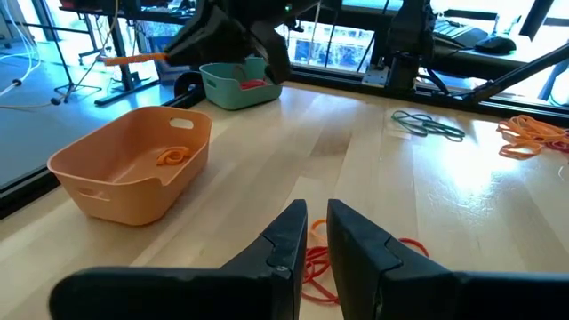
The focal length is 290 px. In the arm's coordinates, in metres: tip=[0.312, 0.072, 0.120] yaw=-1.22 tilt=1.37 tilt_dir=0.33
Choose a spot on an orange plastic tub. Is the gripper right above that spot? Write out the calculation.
Orange plastic tub: pixel (123, 189)
Where the gripper would land: below the image
Error right in the image ≈ -0.140 m
Error up in the image ≈ 0.104 m
Image right, in the arm's axes = (cos(yaw), sin(yaw)) = (cos(-1.22), sin(-1.22)) = (0.344, -0.939)
Image up, in the arm's axes = (-sin(yaw), cos(yaw)) = (0.939, 0.344)
Move = error right × image right + error up × image up = -0.140 × (0.344, -0.939) + 0.104 × (0.939, 0.344) = (0.049, 0.167) m
New position = tip + move = (0.312, 0.072) + (0.049, 0.167) = (0.361, 0.239) m
Length of the move = √(0.049² + 0.167²) = 0.174 m
Lined up (within 0.02 m)? 0.174 ≥ 0.02, so no
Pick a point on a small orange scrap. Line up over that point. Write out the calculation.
Small orange scrap: pixel (172, 156)
Where the gripper would land: below the image
Error right in the image ≈ -0.144 m
Error up in the image ≈ 0.225 m
Image right, in the arm's axes = (cos(yaw), sin(yaw)) = (cos(-1.22), sin(-1.22)) = (0.344, -0.939)
Image up, in the arm's axes = (-sin(yaw), cos(yaw)) = (0.939, 0.344)
Move = error right × image right + error up × image up = -0.144 × (0.344, -0.939) + 0.225 × (0.939, 0.344) = (0.162, 0.213) m
New position = tip + move = (0.312, 0.072) + (0.162, 0.213) = (0.474, 0.285) m
Length of the move = √(0.162² + 0.213²) = 0.268 m
Already lined up (within 0.02 m)? 0.268 ≥ 0.02, so no
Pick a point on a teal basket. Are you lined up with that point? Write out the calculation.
Teal basket: pixel (234, 94)
Where the gripper would land: below the image
Error right in the image ≈ -0.094 m
Error up in the image ≈ 0.398 m
Image right, in the arm's axes = (cos(yaw), sin(yaw)) = (cos(-1.22), sin(-1.22)) = (0.344, -0.939)
Image up, in the arm's axes = (-sin(yaw), cos(yaw)) = (0.939, 0.344)
Move = error right × image right + error up × image up = -0.094 × (0.344, -0.939) + 0.398 × (0.939, 0.344) = (0.341, 0.225) m
New position = tip + move = (0.312, 0.072) + (0.341, 0.225) = (0.653, 0.297) m
Length of the move = √(0.341² + 0.225²) = 0.409 m
Lined up (within 0.02 m)? 0.409 ≥ 0.02, so no
